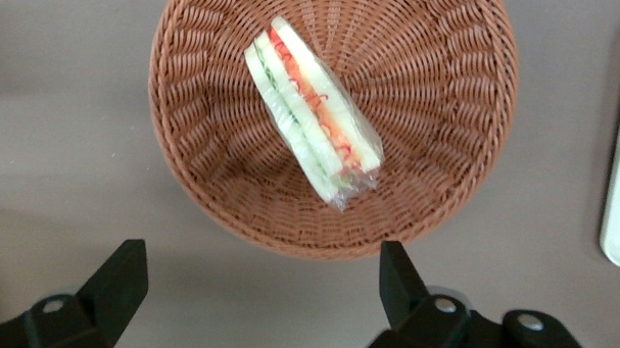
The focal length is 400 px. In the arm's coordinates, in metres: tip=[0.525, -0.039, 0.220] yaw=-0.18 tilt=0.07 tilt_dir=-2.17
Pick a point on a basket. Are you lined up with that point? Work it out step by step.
Basket: at (389, 1)
Where the gripper would land: (288, 121)
Gap right in the image ≈ 0.087 m
Gap up in the image ≈ 0.107 m
Image right, in the arm's axes = (cos(yaw), sin(yaw)) = (cos(-0.18), sin(-0.18)) = (0.984, -0.179)
Image up, in the arm's axes = (-sin(yaw), cos(yaw)) = (0.179, 0.984)
Move = gap right × image right + gap up × image up = 0.087 × (0.984, -0.179) + 0.107 × (0.179, 0.984) = (0.105, 0.090) m
Goal = tip + move = (0.525, -0.039) + (0.105, 0.090) = (0.630, 0.051) m
Distance to move = √(0.105² + 0.090²) = 0.138 m
Lined up (within 0.02 m)? 0.138 ≥ 0.02, so no
